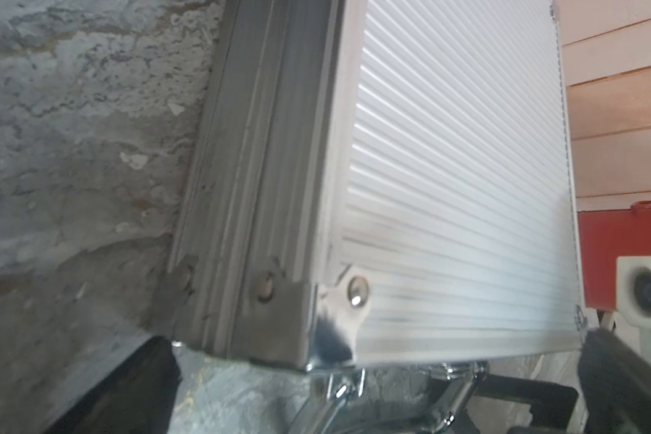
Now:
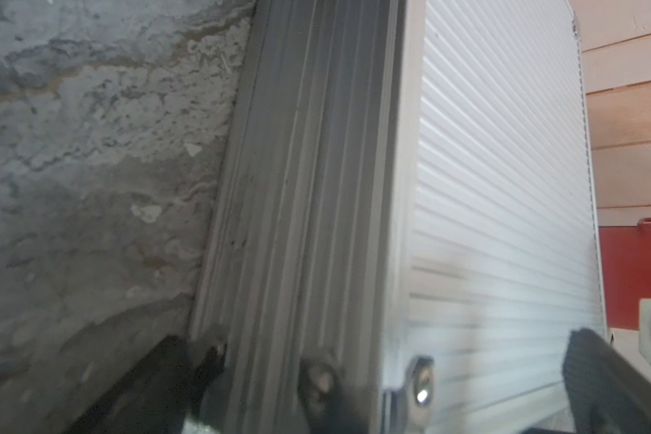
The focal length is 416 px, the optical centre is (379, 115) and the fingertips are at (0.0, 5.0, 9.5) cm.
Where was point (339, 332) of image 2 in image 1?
[283, 243]
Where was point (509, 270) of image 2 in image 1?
[462, 218]
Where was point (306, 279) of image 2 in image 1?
[266, 206]
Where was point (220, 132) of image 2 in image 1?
[201, 95]
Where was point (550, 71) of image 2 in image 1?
[520, 48]
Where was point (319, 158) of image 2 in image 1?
[281, 107]
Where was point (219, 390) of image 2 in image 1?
[188, 306]
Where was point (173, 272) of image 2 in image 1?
[158, 214]
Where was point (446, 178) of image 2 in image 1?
[393, 124]
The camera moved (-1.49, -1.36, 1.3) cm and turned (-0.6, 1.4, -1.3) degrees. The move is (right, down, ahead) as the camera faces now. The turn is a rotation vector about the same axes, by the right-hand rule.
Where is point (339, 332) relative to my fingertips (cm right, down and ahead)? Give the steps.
In image 1: (283, 243)
Lens distortion: small
With the camera's turn undone = (283, 243) rotated by (0.6, -1.4, 1.3) degrees = (270, 237)
Parallax in y = 237 - 332 = -95 px
Pixels from centre = 237 - 115 = 122 px
Depth = (focal length × move down - pixels from centre × move ahead) / parallax = (416 × (-1.36) - 122 × 1.3) / (-95) = (-565.76 - 158.6) / (-95) = -724.36 / (-95) = 7.6 cm
Right of the camera ≈ -0.7 cm
Down from the camera ≈ 3.7 cm
From the fingertips = (right, down, depth) - fingertips = (-0.7, 3.7, 7.6) - (0.0, 5.0, 9.5) = (-0.7, -1.3, -1.9) cm
Between the fingers? no
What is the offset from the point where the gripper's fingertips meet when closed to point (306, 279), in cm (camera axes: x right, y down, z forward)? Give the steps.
In image 1: (266, 206)
Lens distortion: small
With the camera's turn undone = (266, 206) rotated by (0.6, -1.4, 1.3) degrees = (253, 199)
Parallax in y = 199 - 279 = -80 px
Pixels from centre = 199 - 115 = 84 px
Depth = (focal length × move down - pixels from centre × move ahead) / parallax = (416 × (-1.36) - 84 × 1.3) / (-80) = (-565.76 - 109.2) / (-80) = -674.96 / (-80) = 8.4 cm
Right of the camera ≈ -1.5 cm
Down from the camera ≈ 3.1 cm
From the fingertips = (right, down, depth) - fingertips = (-1.5, 3.1, 8.4) - (0.0, 5.0, 9.5) = (-1.5, -1.9, -1.1) cm
Between the fingers? no
